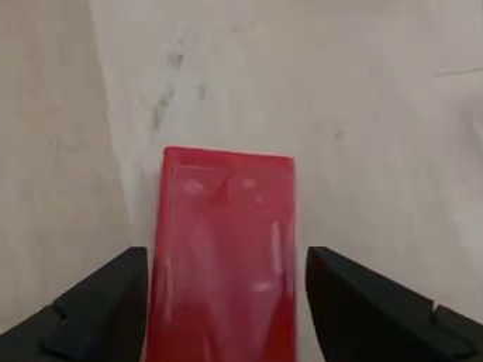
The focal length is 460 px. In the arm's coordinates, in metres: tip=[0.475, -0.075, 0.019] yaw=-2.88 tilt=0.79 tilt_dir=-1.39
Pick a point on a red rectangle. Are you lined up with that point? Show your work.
Red rectangle: pixel (226, 199)
Spot straight below the gripper: (227, 264)
Gap right in the picture ≈ 0.000 m
Gap up in the picture ≈ 0.016 m
Picture right, in the arm's axes = (cos(yaw), sin(yaw)) = (cos(-2.88), sin(-2.88)) = (-0.966, -0.259)
Picture up, in the arm's axes = (-sin(yaw), cos(yaw)) = (0.259, -0.966)
Move = gap right * picture right + gap up * picture up = 0.000 * (-0.966, -0.259) + 0.016 * (0.259, -0.966) = (0.004, -0.015) m
New position = tip + move = (0.475, -0.075) + (0.004, -0.015) = (0.479, -0.090) m
Distance to move = sqrt(0.004^2 + (-0.015)^2) = 0.016 m
Lined up (within 0.02 m)? 0.016 < 0.02, so yes
